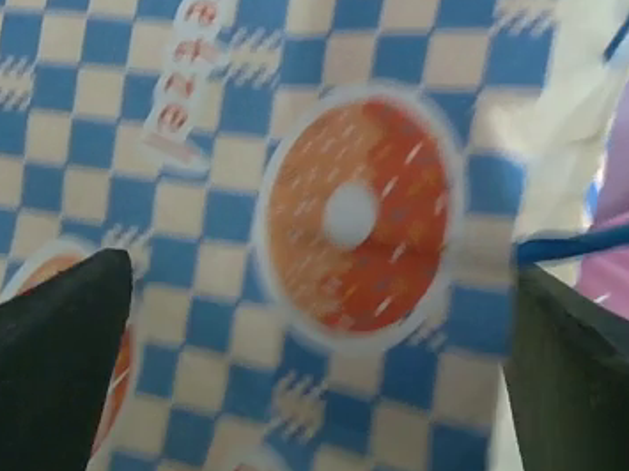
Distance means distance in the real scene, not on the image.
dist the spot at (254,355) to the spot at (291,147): 0.044 m
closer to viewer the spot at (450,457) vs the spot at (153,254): the spot at (450,457)
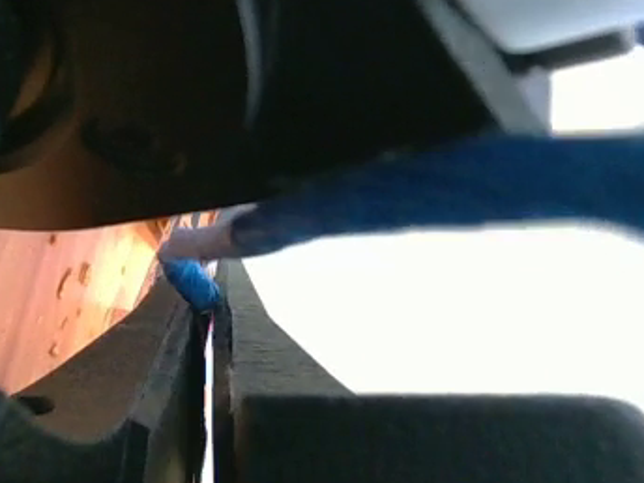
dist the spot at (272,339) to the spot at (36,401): 0.034 m
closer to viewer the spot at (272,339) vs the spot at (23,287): the spot at (272,339)
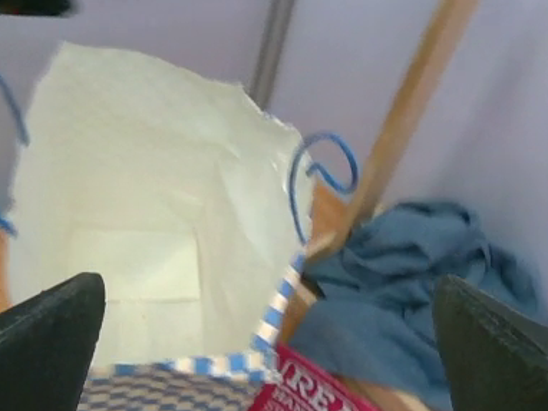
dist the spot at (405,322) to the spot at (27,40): 0.542 m
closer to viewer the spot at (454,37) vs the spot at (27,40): the spot at (454,37)
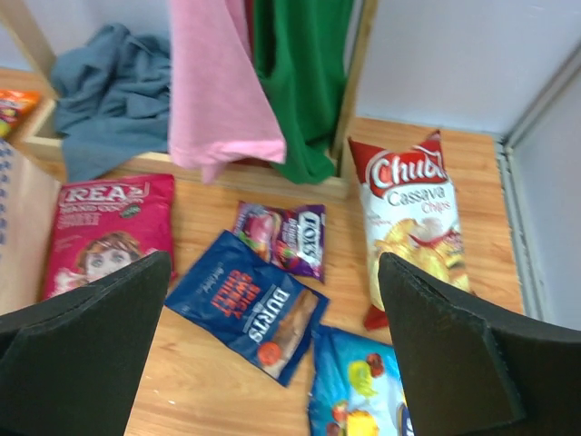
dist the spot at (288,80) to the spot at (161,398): 0.417 m
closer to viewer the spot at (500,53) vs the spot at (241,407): the spot at (241,407)
